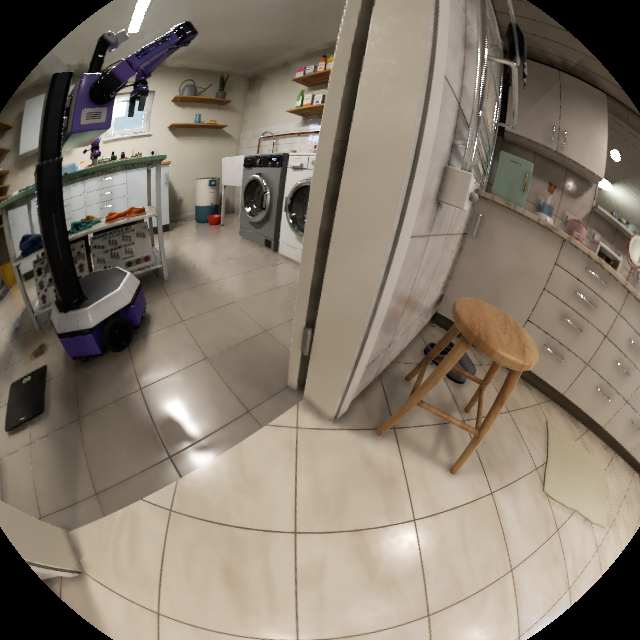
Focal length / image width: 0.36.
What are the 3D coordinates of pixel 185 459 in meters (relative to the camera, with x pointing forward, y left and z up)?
(0.493, 0.385, -0.399)

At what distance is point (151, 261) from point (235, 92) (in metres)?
3.047

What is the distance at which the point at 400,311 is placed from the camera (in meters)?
0.665

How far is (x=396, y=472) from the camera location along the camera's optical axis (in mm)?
564

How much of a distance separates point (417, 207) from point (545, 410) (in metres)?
1.366

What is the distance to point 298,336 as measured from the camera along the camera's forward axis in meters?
0.644

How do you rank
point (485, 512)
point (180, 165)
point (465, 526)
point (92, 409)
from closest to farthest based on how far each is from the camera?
point (465, 526), point (485, 512), point (92, 409), point (180, 165)

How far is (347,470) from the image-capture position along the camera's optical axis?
1.848 ft

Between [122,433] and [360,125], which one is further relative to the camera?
[122,433]

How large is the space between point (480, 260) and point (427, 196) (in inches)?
31.54

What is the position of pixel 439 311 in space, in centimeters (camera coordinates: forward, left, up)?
(122.0, -69.9, 5.0)

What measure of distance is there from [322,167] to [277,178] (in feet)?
4.664

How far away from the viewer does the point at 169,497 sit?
38.5 centimetres

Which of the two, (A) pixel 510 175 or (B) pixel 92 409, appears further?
(A) pixel 510 175

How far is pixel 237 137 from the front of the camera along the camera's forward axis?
252.6 centimetres

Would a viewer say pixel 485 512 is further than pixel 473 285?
No

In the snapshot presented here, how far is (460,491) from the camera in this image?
49.5 cm

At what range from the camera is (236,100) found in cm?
209.7

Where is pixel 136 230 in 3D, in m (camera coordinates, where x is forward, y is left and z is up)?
(1.068, 1.182, 0.577)

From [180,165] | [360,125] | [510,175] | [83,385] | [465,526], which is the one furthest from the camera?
[180,165]

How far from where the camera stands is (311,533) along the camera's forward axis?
0.398 m

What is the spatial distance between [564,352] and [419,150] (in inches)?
51.16

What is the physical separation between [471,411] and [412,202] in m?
0.882
